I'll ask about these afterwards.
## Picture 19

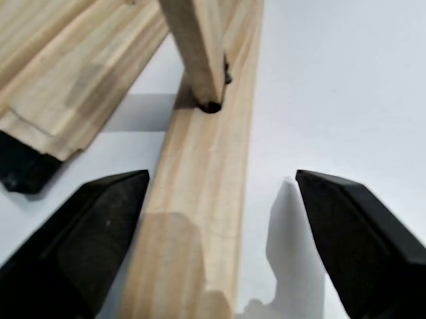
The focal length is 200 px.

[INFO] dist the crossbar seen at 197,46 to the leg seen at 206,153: 0.034 m
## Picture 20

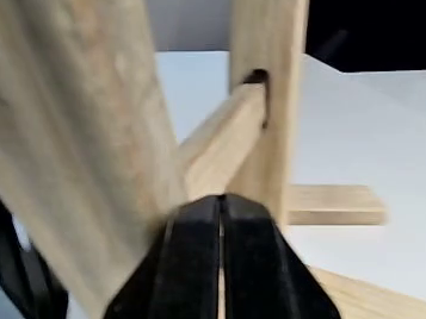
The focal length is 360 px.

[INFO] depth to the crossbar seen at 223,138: 0.151 m
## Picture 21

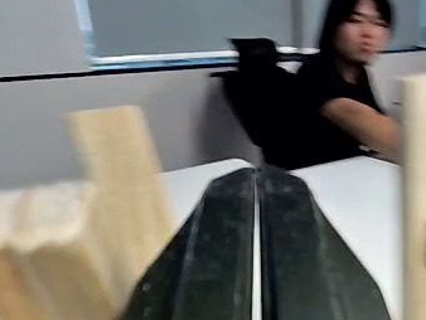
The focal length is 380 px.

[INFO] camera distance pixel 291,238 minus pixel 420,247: -0.133 m
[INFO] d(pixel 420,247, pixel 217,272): 0.179 m
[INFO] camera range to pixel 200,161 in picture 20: 0.127 m
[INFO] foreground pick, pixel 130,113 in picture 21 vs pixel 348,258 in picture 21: pixel 348,258 in picture 21
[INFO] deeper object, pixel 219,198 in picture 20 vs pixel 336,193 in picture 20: pixel 336,193 in picture 20
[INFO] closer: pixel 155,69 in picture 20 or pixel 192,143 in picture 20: pixel 155,69 in picture 20
